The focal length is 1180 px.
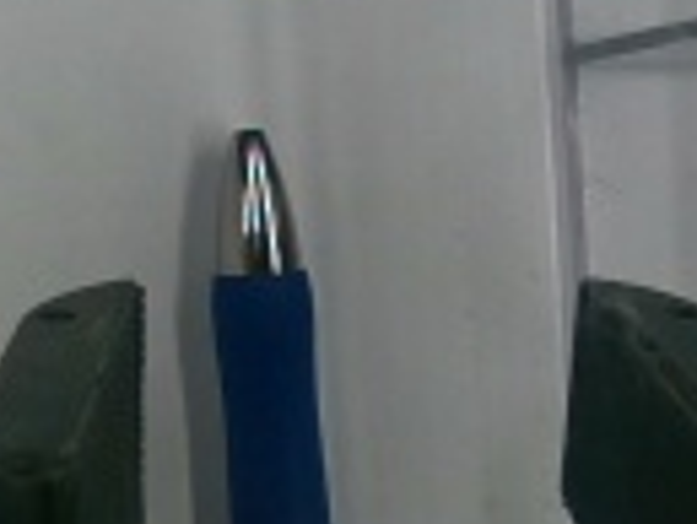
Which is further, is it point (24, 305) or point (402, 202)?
point (402, 202)

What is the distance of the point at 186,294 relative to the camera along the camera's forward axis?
140 millimetres

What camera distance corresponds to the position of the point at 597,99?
0.540ft

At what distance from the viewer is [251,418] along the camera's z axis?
134mm

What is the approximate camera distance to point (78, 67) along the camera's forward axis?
133 millimetres

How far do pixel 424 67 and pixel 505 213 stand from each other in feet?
0.07

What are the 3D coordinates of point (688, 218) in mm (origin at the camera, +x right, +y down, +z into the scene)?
(48, -6, 172)

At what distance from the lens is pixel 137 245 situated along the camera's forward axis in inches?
5.38

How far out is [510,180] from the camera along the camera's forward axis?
0.523 feet

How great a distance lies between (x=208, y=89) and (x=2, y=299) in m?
0.04

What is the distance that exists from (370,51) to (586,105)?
1.30 inches

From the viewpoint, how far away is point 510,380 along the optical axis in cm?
16.1

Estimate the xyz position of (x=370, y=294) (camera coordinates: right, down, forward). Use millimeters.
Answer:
(2, 4, 151)

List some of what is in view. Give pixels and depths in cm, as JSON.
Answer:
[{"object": "blue pen", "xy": [283, 445], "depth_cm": 13.5}]

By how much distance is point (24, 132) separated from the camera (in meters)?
0.13

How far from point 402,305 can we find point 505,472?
1.11 inches
